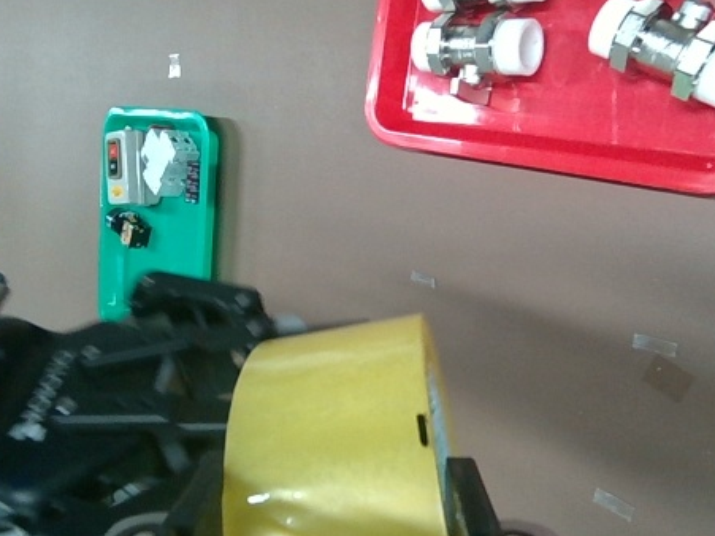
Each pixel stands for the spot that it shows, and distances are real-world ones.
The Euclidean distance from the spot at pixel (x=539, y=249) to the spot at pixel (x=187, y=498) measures 40.5 cm.
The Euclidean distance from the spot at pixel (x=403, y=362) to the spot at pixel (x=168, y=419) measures 9.3 cm.
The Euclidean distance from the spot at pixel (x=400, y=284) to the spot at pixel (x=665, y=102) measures 28.1 cm.
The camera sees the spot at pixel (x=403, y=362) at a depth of 15.7 cm.
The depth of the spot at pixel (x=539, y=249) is 49.0 cm.
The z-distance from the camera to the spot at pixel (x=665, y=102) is 41.1 cm.
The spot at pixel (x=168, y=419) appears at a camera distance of 20.6 cm.
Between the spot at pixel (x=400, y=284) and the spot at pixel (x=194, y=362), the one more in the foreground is the spot at pixel (x=194, y=362).
